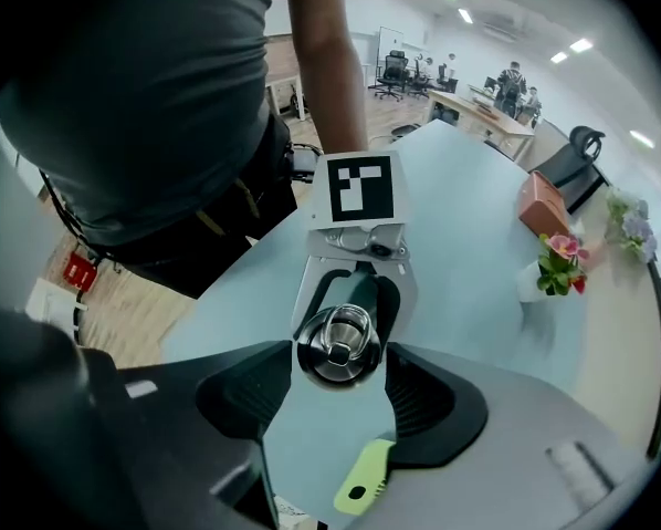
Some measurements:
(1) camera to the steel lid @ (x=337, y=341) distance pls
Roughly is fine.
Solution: 101 millimeters.
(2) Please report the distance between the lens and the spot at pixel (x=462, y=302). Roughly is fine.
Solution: 223 millimeters.
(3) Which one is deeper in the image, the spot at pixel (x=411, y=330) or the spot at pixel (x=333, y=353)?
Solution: The spot at pixel (x=411, y=330).
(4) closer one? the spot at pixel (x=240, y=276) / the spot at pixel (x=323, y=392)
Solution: The spot at pixel (x=323, y=392).
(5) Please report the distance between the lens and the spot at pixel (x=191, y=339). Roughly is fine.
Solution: 227 millimeters.
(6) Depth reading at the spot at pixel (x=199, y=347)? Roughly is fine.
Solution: 221 millimeters.
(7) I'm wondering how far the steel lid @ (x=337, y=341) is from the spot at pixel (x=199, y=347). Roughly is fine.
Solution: 267 millimeters.
